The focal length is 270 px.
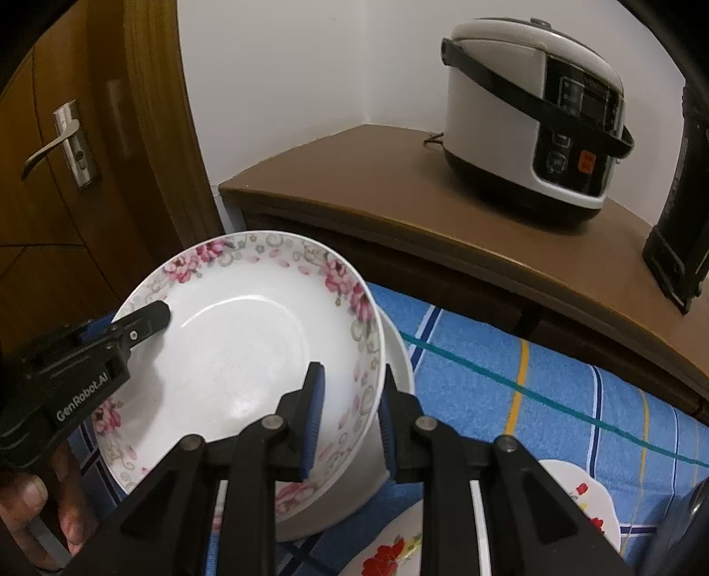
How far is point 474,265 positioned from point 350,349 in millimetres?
128

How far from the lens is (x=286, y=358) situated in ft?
0.486

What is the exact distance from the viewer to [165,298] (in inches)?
6.36

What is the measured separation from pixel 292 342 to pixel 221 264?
8.0 centimetres

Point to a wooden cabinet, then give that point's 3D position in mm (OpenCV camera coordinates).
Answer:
(399, 186), at (55, -120, 259)

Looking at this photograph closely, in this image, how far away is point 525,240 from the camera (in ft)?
0.636

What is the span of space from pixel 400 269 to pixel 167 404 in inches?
8.41

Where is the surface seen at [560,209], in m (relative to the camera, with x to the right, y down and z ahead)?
(0.201, -0.087, 0.184)

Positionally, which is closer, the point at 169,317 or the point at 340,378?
the point at 340,378

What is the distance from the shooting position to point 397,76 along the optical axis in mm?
409

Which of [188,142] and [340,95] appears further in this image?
[340,95]

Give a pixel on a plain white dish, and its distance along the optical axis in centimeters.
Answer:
[395, 355], 17.3 centimeters

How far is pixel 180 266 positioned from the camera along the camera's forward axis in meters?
0.167

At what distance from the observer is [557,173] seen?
16.2cm

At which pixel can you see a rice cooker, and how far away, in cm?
[532,115], 13.7 cm

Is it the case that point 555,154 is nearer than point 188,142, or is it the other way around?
point 555,154

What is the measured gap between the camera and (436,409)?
151mm

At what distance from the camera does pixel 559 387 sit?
0.484 feet

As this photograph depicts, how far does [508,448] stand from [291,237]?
156 mm

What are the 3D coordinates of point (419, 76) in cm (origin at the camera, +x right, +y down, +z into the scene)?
(14.7, -45.5, 38.8)
